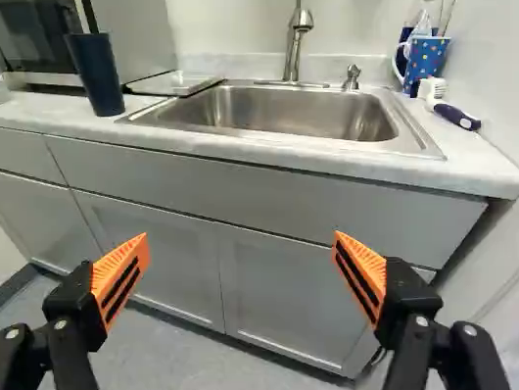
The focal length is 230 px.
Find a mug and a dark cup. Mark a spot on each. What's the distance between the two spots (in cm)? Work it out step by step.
Mug: at (426, 62), depth ~ 60.7 cm
Dark cup: at (95, 75), depth ~ 50.2 cm
Offset in the image plane ~ 81.5 cm
Depth offset = 60.7 - 50.2 = 10.5 cm
Total distance = sqrt(offset in the image plane**2 + depth offset**2) = sqrt(81.5**2 + 10.5**2) = 82.2 cm
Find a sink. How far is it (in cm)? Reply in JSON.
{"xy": [308, 119], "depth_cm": 79.3}
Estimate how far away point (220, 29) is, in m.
0.887
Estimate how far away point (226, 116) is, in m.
0.875
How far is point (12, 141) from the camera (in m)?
0.633
